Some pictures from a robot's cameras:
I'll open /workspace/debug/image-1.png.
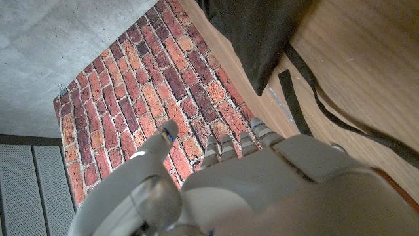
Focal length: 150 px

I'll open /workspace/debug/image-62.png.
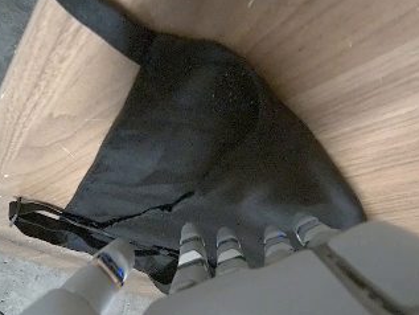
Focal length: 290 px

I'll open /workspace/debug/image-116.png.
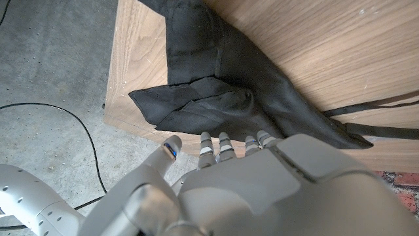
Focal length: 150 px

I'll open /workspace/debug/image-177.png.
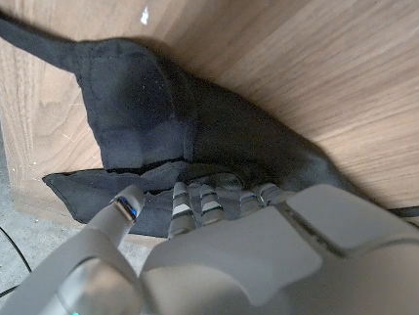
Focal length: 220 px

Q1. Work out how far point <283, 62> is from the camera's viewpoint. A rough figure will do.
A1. 107 millimetres

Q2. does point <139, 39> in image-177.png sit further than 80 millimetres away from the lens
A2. yes

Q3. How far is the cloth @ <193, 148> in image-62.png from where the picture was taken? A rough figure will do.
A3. 180 millimetres

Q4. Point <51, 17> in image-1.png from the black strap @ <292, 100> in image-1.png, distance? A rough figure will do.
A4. 1121 millimetres

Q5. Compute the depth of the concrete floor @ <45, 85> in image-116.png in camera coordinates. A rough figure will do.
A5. 719 millimetres

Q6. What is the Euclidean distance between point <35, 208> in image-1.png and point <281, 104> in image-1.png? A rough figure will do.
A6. 1641 millimetres

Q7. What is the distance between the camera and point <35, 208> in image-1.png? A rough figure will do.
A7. 1023 millimetres

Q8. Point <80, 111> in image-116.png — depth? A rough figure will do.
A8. 782 millimetres

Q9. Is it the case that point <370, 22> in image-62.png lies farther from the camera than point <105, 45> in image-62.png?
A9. no

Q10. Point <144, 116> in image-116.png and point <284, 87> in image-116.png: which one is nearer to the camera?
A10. point <284, 87> in image-116.png

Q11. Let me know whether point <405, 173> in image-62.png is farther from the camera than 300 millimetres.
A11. no

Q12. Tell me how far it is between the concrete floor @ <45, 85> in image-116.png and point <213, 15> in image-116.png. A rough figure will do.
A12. 983 millimetres

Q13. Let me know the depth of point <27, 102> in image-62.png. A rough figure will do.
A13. 192 millimetres

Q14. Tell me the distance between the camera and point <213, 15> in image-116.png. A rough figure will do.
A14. 152 millimetres

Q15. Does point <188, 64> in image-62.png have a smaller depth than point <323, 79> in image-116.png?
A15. yes

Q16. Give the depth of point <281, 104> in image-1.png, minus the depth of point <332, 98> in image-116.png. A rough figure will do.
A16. 98 millimetres

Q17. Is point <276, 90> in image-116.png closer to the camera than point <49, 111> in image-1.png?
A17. yes

